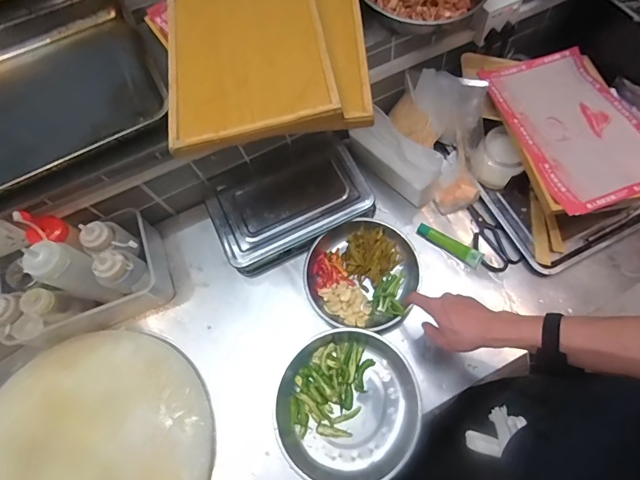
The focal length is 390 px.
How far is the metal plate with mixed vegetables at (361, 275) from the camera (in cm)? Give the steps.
Edges: (303, 275), (419, 275)
Actual size ≈ 23.7 cm
Size in the image = 419 − 303 = 116 px
Distance from the camera = focal length × actual size ÷ size in the image = 390 × 23.7 ÷ 116 = 79.7 cm
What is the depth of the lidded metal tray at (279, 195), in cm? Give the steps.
Edges: (215, 233), (357, 166)
Actual size ≈ 34.1 cm
Size in the image = √((357 − 215)² + (233 − 166)²) = 157 px
Distance from the camera = focal length × actual size ÷ size in the image = 390 × 34.1 ÷ 157 = 84.7 cm
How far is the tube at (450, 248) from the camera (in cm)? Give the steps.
Edges: (417, 227), (481, 262)
Actual size ≈ 15.4 cm
Size in the image = √((481 − 417)² + (262 − 227)²) = 73 px
Distance from the camera = focal length × actual size ÷ size in the image = 390 × 15.4 ÷ 73 = 82.3 cm
